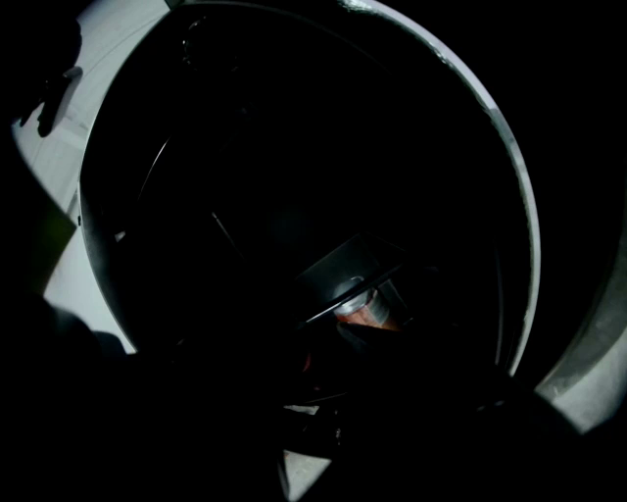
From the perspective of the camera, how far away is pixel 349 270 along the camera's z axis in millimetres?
339

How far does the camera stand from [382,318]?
14.7 cm

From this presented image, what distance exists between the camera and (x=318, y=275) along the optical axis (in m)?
0.349

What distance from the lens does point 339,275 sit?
0.344 metres

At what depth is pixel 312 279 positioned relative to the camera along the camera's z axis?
13.95 inches

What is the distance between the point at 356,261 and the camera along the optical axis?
33.2cm

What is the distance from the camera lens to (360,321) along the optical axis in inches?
5.69

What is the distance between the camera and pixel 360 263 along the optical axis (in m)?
0.331
